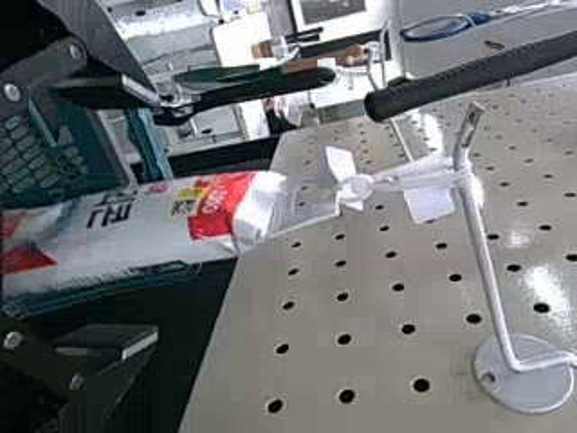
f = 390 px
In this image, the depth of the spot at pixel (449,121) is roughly 40.4 cm.
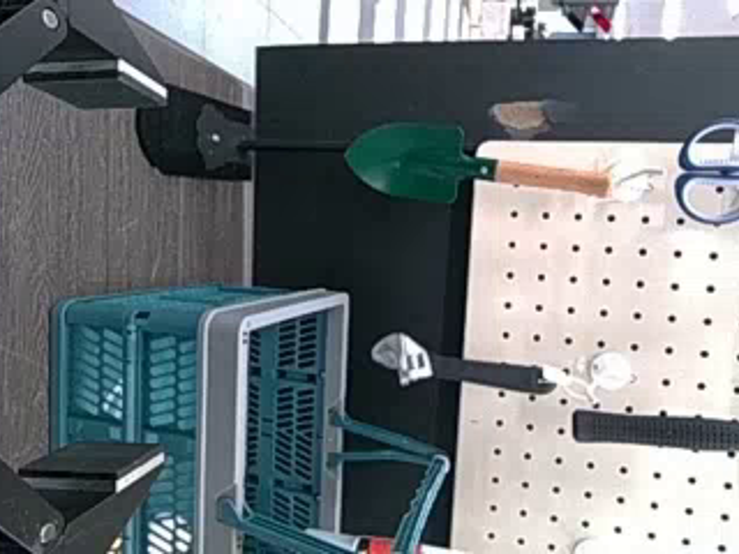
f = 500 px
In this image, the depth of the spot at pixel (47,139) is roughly 35.9 cm.
